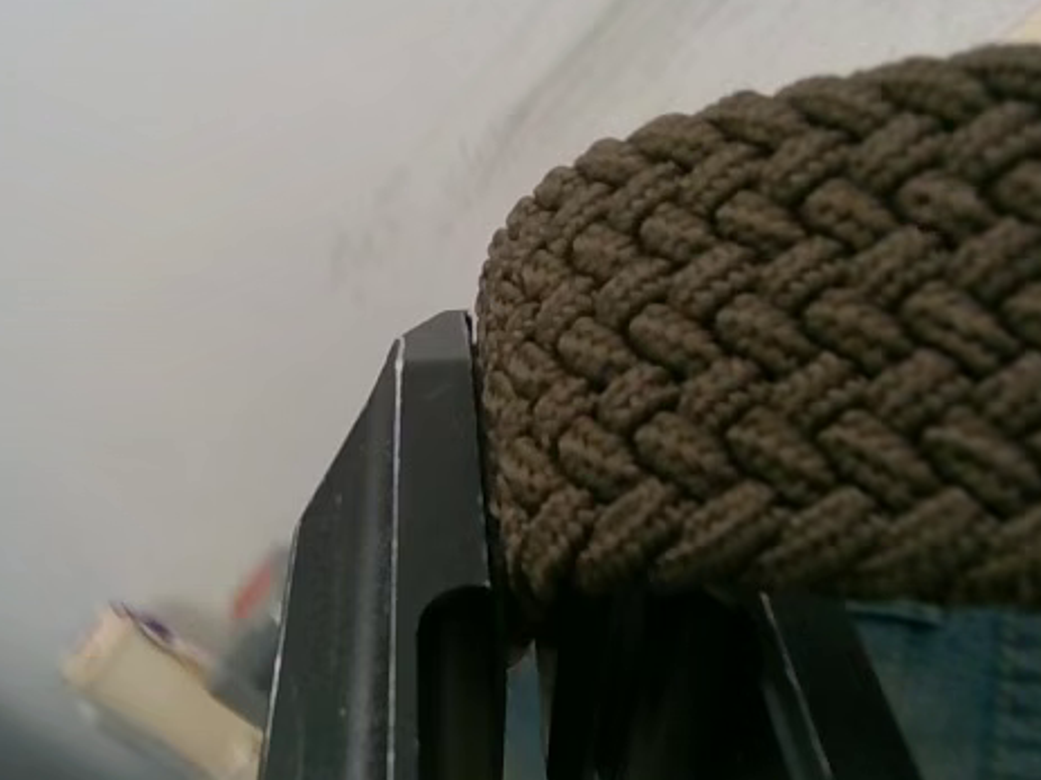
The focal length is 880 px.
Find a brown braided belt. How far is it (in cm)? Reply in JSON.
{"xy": [826, 333], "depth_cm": 5.8}
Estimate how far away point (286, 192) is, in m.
0.70
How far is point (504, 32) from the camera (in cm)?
62.8
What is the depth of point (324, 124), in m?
0.68
